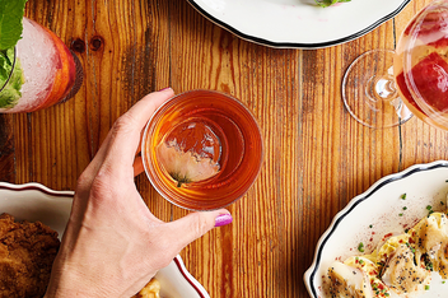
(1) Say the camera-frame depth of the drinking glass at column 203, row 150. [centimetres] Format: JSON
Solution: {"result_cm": 33.4}
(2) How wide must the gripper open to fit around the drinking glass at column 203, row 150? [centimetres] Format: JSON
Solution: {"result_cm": 8.0}
